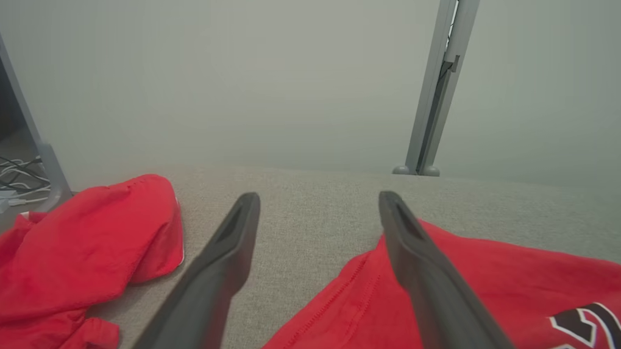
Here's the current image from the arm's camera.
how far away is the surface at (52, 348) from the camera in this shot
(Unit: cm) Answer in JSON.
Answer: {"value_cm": 19.3}
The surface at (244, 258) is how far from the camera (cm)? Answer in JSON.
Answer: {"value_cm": 8.5}
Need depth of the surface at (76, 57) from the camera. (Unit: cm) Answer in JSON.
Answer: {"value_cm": 70.2}
